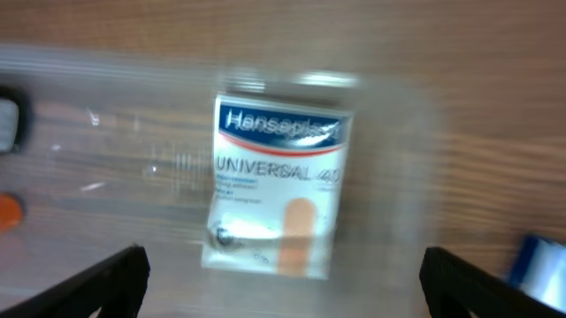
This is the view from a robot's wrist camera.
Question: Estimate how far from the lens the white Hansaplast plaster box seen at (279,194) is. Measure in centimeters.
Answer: About 17.1 centimeters.

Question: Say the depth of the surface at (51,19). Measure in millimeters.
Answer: 203 millimeters.

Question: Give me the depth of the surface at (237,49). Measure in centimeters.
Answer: The camera is 20.2 centimeters from the surface at (237,49).

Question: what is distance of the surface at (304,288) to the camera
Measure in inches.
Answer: 8.9 inches or so.

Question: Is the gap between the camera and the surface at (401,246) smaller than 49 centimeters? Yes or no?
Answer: yes

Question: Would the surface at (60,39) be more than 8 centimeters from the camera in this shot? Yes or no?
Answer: yes

